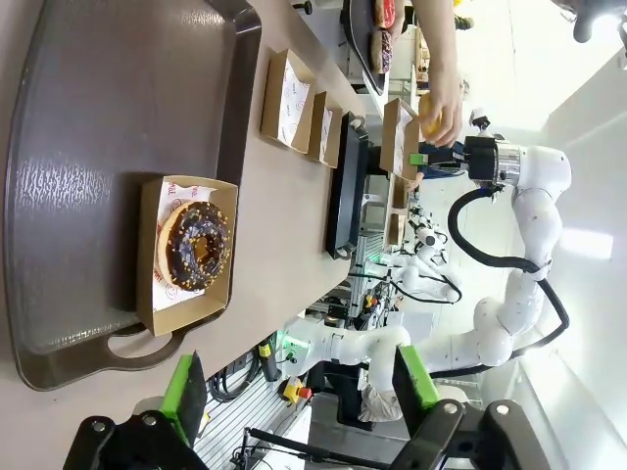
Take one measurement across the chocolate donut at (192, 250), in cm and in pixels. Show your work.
Physical size ≈ 8.7 cm
Edge pixels: (193, 202), (193, 290)
Apparent size = 290 - 202 = 88 px
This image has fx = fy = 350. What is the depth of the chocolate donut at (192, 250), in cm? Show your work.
Distance = focal length * physical size / apparent size = 350 * 8.7 / 88 = 34.6 cm
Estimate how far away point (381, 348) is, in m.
1.020
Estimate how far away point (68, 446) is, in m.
0.219
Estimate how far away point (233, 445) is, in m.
0.821
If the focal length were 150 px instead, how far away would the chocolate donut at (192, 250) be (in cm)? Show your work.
Distance = focal length * physical size / apparent size = 150 * 8.7 / 88 = 14.8 cm
